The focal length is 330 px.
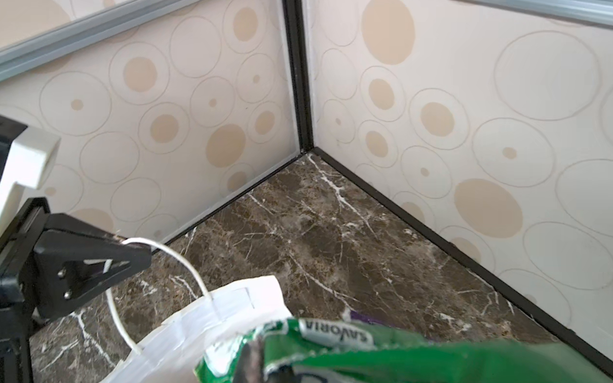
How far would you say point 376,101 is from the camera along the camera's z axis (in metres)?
0.641

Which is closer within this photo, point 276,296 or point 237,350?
point 237,350

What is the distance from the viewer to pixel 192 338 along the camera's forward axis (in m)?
0.342

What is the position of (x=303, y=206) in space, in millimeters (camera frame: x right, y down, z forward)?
(-12, 30, 731)

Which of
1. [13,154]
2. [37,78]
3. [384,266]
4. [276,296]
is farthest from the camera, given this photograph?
[384,266]

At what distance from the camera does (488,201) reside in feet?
1.875

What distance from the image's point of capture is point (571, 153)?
44.0 cm

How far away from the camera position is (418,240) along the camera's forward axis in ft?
2.170

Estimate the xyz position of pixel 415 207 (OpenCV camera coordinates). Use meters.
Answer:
(0.217, 0.029, 0.710)

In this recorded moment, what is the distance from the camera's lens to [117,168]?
23.18 inches

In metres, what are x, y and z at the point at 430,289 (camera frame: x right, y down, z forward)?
(0.203, 0.153, 0.599)

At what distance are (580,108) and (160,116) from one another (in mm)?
619

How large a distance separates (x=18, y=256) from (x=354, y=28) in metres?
0.568

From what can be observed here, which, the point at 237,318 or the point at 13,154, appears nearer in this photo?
the point at 13,154

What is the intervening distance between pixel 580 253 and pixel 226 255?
0.558 m

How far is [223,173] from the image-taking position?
77.7 centimetres

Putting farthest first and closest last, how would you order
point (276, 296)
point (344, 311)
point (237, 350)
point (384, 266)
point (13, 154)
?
point (384, 266), point (344, 311), point (276, 296), point (13, 154), point (237, 350)

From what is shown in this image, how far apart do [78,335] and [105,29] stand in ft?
1.684

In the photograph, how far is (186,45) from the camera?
56.1cm

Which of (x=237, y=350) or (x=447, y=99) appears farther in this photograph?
(x=447, y=99)

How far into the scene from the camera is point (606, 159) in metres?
0.417

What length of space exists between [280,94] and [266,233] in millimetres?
311

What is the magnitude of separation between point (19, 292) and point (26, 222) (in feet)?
0.222
